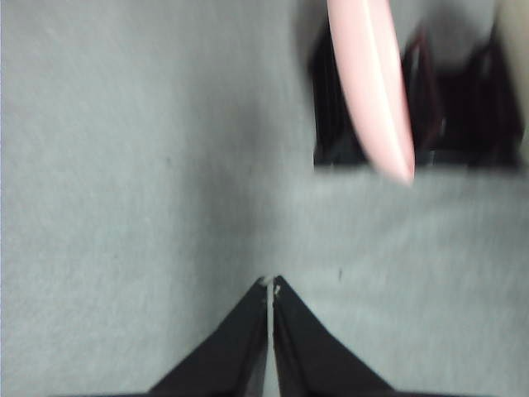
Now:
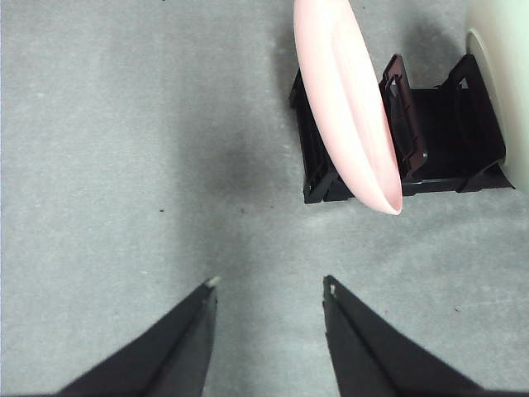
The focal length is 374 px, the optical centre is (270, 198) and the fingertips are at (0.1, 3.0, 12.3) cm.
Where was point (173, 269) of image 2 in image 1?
[177, 219]
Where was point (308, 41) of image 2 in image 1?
out of view
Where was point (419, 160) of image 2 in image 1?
[436, 127]
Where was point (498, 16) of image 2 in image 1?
out of view
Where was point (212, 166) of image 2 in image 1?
[222, 121]
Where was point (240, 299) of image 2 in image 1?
[241, 255]
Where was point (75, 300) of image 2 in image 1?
[75, 241]
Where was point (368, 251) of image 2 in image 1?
[374, 218]
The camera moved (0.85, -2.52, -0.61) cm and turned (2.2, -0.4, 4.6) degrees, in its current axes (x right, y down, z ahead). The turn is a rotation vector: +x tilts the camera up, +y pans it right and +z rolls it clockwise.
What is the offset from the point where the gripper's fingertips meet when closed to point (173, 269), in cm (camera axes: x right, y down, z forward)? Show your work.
In image 1: (177, 219)
Lens distortion: small
With the camera's turn undone = (177, 219) rotated by (-2.2, 0.4, -4.6) degrees = (182, 241)
Parallax in y = 241 - 269 = -28 px
Pixels from centre = 241 - 198 = 43 px
Depth = (focal length * move down - pixels from centre * move ahead) / parallax = (374 * (-2.52) - 43 * (-0.61)) / (-28) = (-942.48 - (-26.23)) / (-28) = -916.25 / (-28) = 32.7 cm
Right of the camera = (x - centre x) * depth / focal length = (173 - 270) * 32.7 / 374 = -8.5 cm
Down from the camera = (y - centre y) * depth / focal length = (269 - 198) * 32.7 / 374 = 6.2 cm
Offset = (right, down, depth) - fingertips = (-8.5, 6.2, 32.7) - (0.1, 3.0, 12.3) = (-8.6, 3.2, 20.4) cm
Is that point where the fingertips would close? no
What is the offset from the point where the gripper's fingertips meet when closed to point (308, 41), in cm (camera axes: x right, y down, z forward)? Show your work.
In image 1: out of view, so can't triangulate
Estimated depth ≈ 22.8 cm
Right of the camera = (x - centre x) * depth / focal length = (308 - 270) * 22.8 / 374 = 2.3 cm
Down from the camera = (y - centre y) * depth / focal length = (41 - 198) * 22.8 / 374 = -9.6 cm
Offset = (right, down, depth) - fingertips = (2.3, -9.6, 22.8) - (0.1, 3.0, 12.3) = (2.2, -12.6, 10.5) cm
Is that point where the fingertips would close? no
